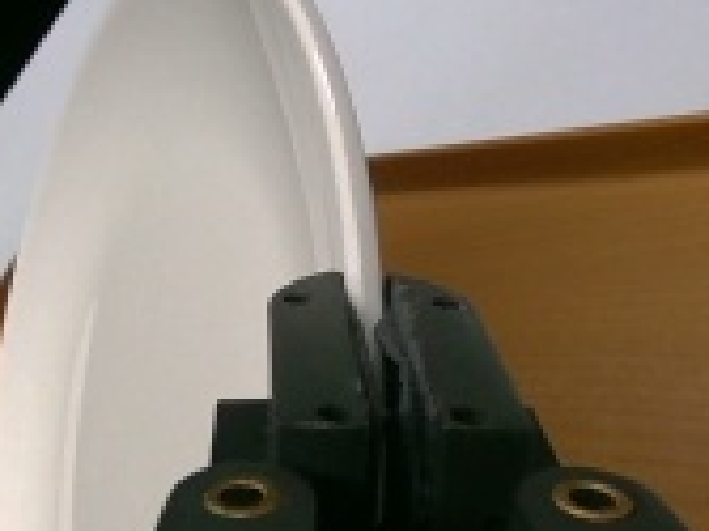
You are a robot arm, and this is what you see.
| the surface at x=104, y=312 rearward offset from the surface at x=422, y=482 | 15.8 cm. |
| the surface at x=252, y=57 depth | 18.7 cm. |
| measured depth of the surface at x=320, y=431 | 8.0 cm. |
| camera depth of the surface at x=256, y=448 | 9.2 cm. |
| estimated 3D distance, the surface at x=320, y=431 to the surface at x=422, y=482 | 1.0 cm. |
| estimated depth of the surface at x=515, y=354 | 23.5 cm. |
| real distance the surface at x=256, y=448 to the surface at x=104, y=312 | 15.6 cm. |
